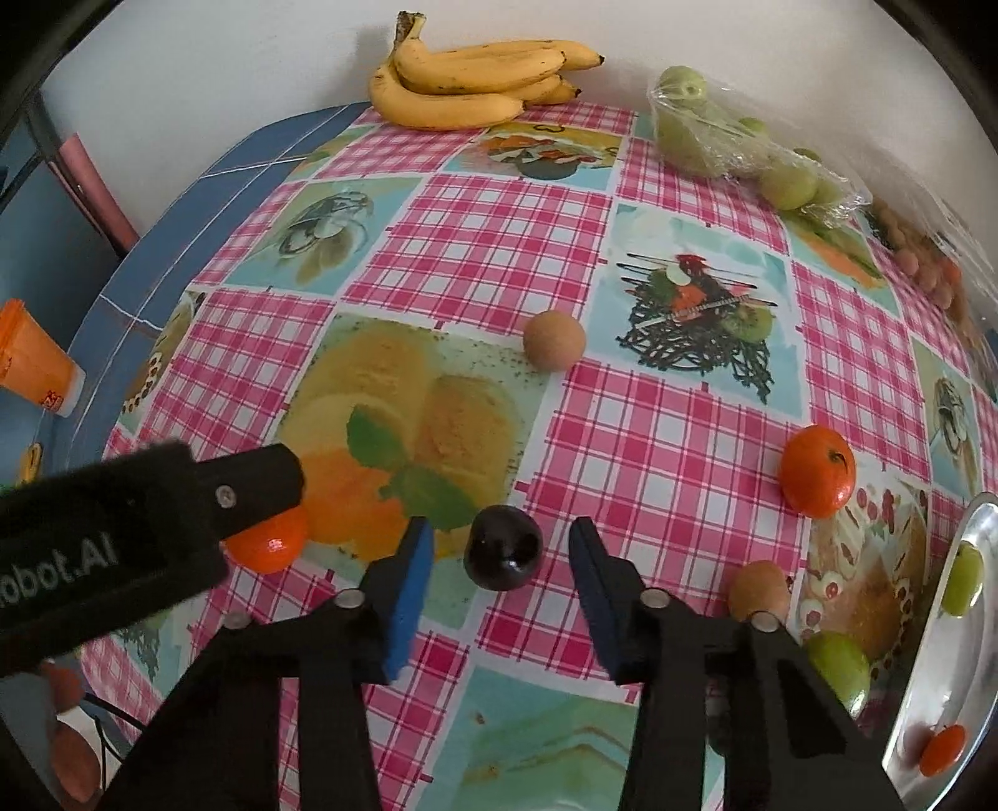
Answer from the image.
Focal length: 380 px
Distance of the brown fruit @ (758, 590) from the lens?
=> The camera is 4.0in from the brown fruit @ (758, 590).
Looking at the picture, what's the actual width of the brown ball @ (554, 342)?
=> Maybe 1.0in.
please estimate depth for the dark plum @ (503, 554)
=> Its depth is about 4.5in.
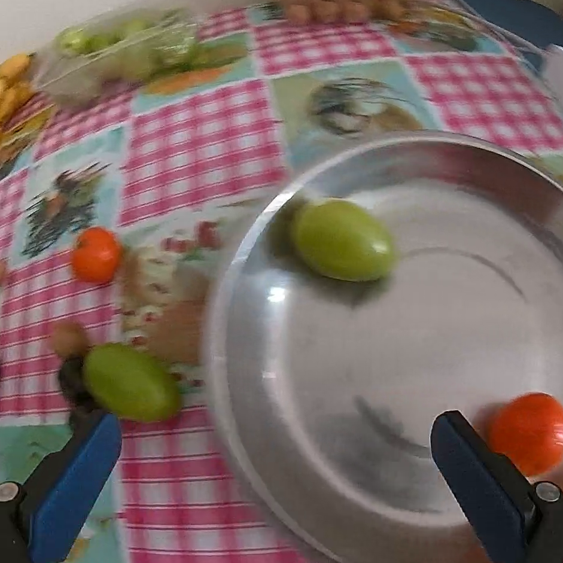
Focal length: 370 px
Distance of the orange fruit @ (531, 431) from the lens?
=> The camera is 4.8in from the orange fruit @ (531, 431).
Looking at the picture, what's the actual width of the green fruit @ (344, 240)?
=> Maybe 2.1in.
please estimate depth for the green fruit @ (344, 240)
=> Its depth is about 6.8in.
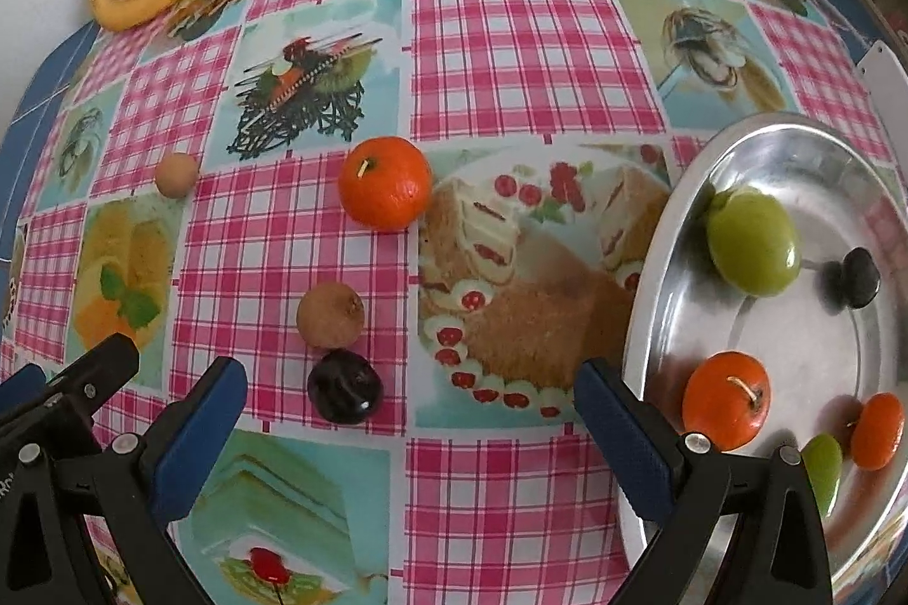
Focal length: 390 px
Distance of the dark plum @ (343, 386) from the lens?
=> The camera is 5.1in from the dark plum @ (343, 386).
please estimate depth for the tangerine @ (386, 183)
=> Its depth is about 5.5in.
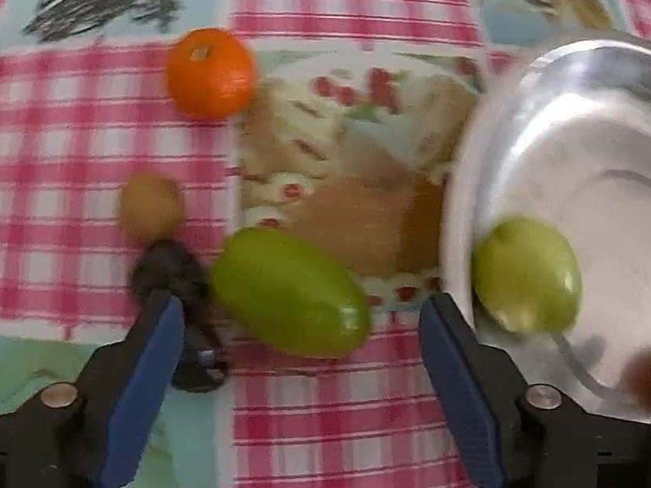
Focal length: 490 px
Distance of the green mango @ (292, 292) from the lens?
=> The camera is 5.9in from the green mango @ (292, 292).
